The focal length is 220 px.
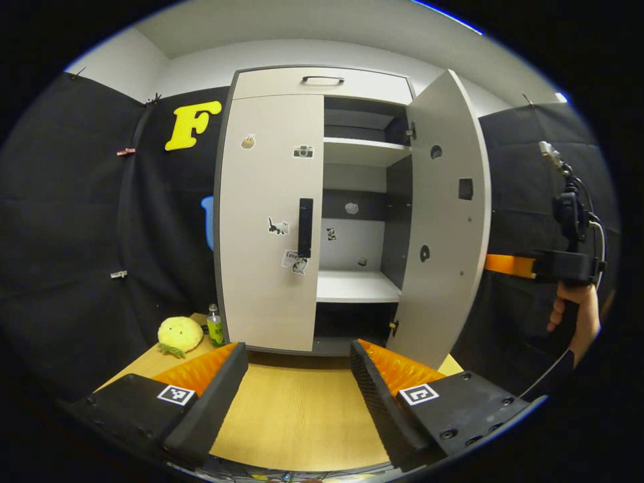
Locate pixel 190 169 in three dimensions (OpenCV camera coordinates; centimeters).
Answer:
(-59.6, -38.5, 80.1)

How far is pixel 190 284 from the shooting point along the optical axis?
898 mm

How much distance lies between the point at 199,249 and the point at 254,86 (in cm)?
79.9

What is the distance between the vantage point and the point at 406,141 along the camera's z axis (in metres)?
0.500

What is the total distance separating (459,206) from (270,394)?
27.76 inches

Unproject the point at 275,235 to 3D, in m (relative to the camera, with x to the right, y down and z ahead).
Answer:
(-0.109, -0.017, 0.494)

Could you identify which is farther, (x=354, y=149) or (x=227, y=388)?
(x=354, y=149)

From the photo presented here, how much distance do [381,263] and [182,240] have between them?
0.890 m

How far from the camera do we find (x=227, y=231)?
487 millimetres

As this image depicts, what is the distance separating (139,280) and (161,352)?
0.501 meters

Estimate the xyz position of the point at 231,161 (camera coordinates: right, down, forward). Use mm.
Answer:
(-216, -225, 458)

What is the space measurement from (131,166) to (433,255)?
1291 mm

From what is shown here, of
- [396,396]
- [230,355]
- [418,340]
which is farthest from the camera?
[418,340]

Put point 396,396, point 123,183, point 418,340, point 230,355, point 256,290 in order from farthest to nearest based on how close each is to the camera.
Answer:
point 123,183, point 256,290, point 418,340, point 230,355, point 396,396

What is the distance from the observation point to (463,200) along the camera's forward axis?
0.293m

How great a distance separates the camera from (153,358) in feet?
1.575

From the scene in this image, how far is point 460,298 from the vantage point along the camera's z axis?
0.289 m

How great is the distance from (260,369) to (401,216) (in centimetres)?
72.5

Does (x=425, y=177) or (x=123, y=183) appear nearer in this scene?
(x=425, y=177)

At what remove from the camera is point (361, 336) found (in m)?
0.648

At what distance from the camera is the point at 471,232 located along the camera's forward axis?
0.909ft

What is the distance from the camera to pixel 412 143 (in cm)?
45.8

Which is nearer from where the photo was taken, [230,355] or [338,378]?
[230,355]
